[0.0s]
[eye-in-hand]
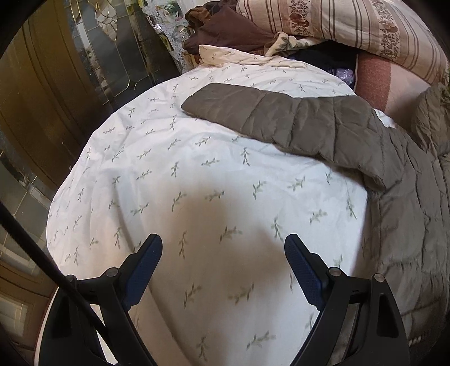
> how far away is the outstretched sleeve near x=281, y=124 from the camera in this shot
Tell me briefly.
Roughly 23.8 centimetres.
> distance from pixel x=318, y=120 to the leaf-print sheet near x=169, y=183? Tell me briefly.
Around 23.3 centimetres.
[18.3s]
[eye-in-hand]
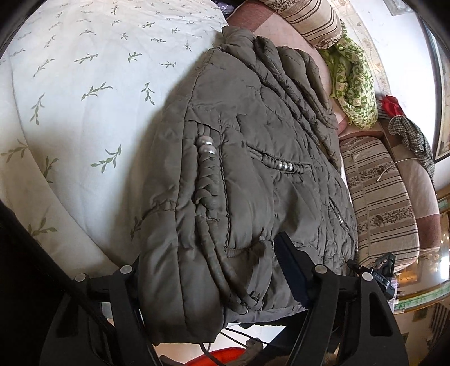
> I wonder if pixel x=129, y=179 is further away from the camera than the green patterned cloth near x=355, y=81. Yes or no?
no
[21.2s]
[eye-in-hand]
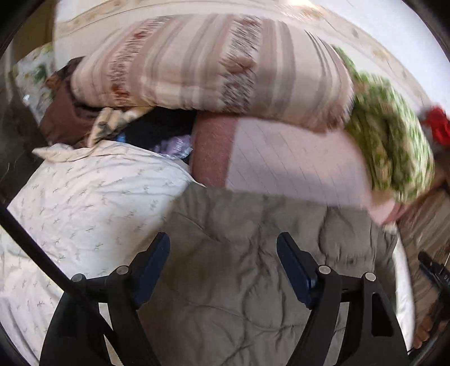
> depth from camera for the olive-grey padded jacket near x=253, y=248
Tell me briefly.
Its depth is about 22.6 centimetres.
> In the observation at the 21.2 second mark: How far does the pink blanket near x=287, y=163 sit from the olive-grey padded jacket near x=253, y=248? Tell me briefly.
About 23.1 centimetres, straight-line.
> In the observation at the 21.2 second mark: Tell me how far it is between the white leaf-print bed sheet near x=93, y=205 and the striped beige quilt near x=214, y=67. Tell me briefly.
approx 38.7 centimetres
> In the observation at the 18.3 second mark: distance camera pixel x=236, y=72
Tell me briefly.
About 19.7 centimetres.
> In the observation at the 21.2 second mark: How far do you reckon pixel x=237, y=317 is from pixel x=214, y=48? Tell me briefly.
That's roughly 44.7 centimetres.
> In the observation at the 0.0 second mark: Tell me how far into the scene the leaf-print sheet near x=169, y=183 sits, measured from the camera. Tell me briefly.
About 21.9 centimetres from the camera.
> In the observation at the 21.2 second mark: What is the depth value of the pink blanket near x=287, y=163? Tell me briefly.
That's 37.8 centimetres.
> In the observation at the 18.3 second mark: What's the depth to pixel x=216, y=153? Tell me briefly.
It's roughly 12.1 centimetres from the lens.
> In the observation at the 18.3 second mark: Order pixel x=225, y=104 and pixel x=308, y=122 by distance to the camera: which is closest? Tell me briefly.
pixel x=225, y=104
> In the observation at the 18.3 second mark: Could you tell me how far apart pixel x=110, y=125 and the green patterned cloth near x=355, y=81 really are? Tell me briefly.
Around 86.3 centimetres.
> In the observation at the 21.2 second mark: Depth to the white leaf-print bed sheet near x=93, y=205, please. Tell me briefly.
That's 30.8 centimetres.
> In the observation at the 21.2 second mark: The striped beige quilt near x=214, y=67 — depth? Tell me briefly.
Depth: 27.3 centimetres.
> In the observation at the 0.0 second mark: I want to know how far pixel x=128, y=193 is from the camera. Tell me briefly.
Roughly 21.6 centimetres.
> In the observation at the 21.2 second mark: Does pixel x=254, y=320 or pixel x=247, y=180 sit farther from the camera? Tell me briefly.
My answer is pixel x=247, y=180.
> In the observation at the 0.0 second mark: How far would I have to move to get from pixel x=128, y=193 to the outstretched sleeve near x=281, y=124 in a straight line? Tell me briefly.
approx 24.5 centimetres
